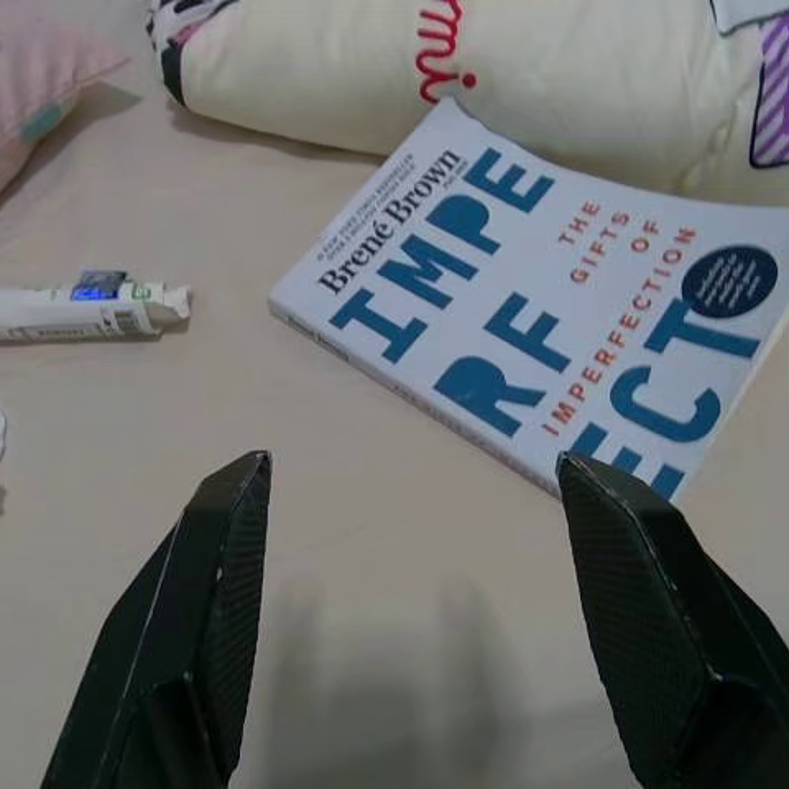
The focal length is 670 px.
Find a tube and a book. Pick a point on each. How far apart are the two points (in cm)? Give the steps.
Tube: at (28, 311), depth ≈ 31.3 cm
Book: at (541, 295), depth ≈ 30.0 cm
Difference across the image ≈ 23.7 cm
Depth difference = 31.3 - 30.0 = 1.3 cm
Total distance = √(difference across the image² + depth difference²) = √(23.7² + 1.3²) = 23.7 cm
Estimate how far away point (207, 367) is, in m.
0.31
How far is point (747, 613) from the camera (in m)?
0.07
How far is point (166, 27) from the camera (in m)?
0.40
